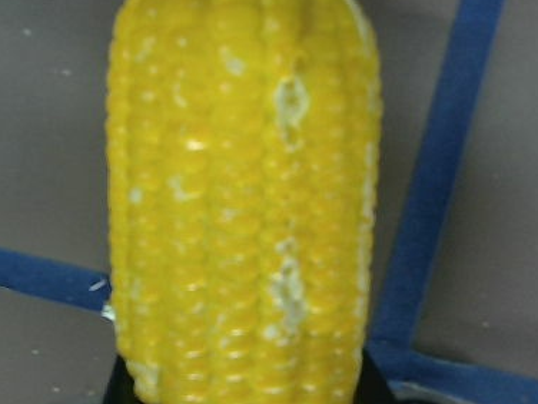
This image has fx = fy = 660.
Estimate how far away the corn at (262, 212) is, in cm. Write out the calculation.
True size ~ 4.5 cm
Opposite edges: (110, 212), (372, 212)
Apparent size = 372 - 110 = 262 px
Depth = focal length * true size / apparent size = 660 * 4.5 / 262 = 11.3 cm
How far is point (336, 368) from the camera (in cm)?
11.3
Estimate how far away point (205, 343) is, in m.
0.111
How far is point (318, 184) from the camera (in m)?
0.107
